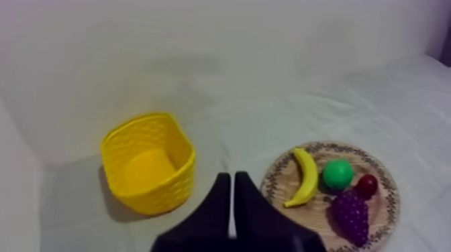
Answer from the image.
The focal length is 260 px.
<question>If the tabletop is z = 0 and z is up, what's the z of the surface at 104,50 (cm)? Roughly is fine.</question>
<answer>29</answer>
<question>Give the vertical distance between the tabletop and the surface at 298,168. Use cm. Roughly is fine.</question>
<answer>0</answer>
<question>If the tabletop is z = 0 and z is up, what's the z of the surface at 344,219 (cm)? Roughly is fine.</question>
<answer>4</answer>
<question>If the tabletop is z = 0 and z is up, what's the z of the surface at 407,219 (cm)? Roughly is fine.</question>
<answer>0</answer>
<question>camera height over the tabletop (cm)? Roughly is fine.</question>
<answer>48</answer>
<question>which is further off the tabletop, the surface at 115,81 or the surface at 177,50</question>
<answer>surface at 177,50</answer>
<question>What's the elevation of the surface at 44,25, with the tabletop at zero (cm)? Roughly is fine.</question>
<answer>40</answer>
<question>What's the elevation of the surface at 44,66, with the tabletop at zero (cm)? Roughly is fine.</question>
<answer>31</answer>
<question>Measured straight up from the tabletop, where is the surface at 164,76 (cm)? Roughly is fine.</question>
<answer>17</answer>
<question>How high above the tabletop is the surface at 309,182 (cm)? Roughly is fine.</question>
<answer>3</answer>
